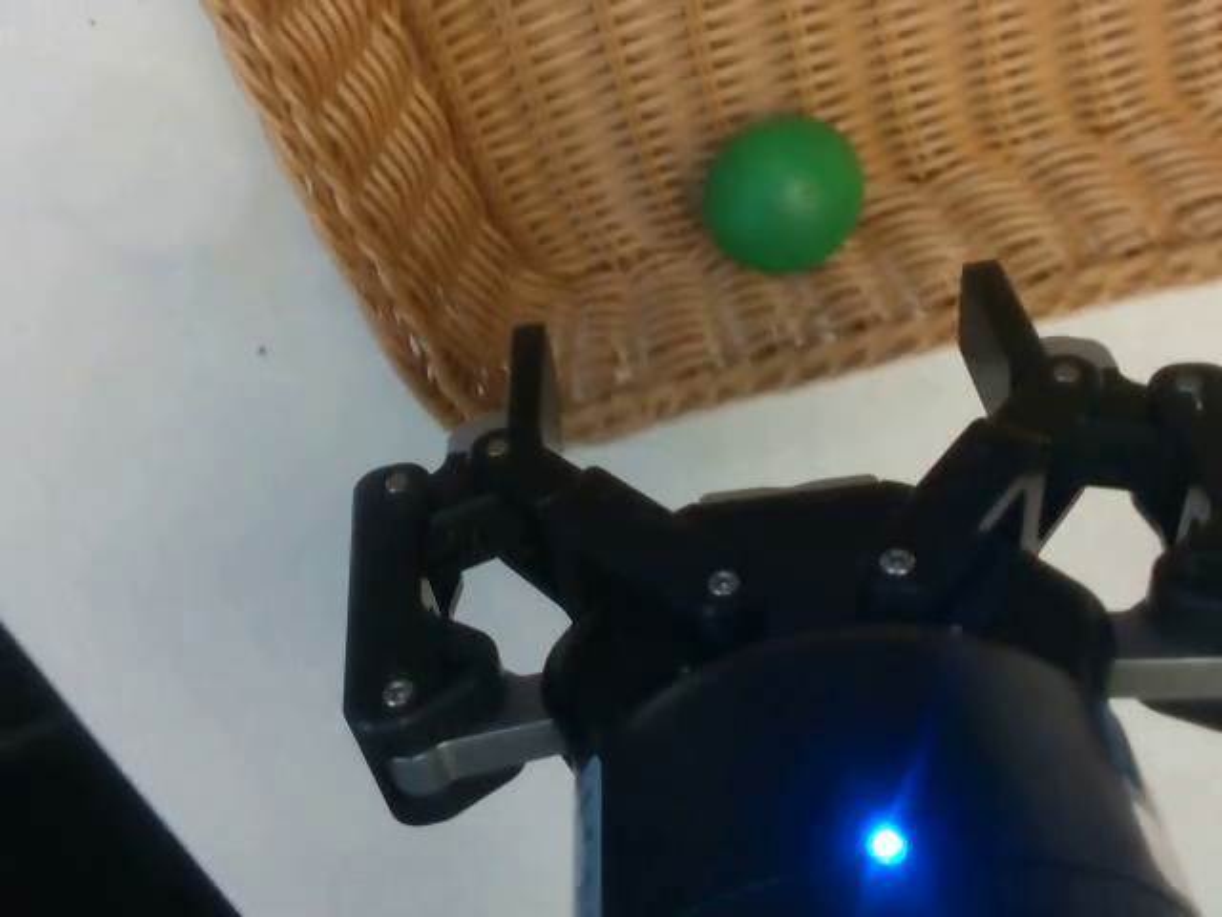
What's the camera's distance to the green ball, in centimetres? Format: JSON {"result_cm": 30.8}
For a 3 cm opening, is the green ball narrow enough? Format: JSON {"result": false}
